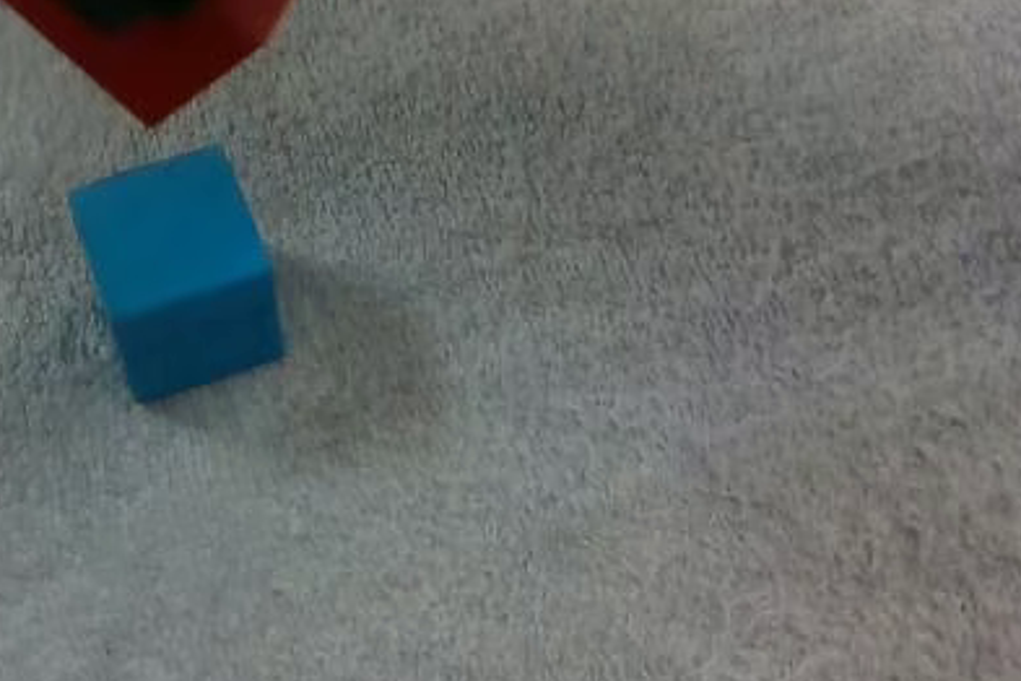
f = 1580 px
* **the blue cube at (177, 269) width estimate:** 3.8cm
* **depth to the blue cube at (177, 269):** 34.6cm
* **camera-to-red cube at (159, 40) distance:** 28.6cm
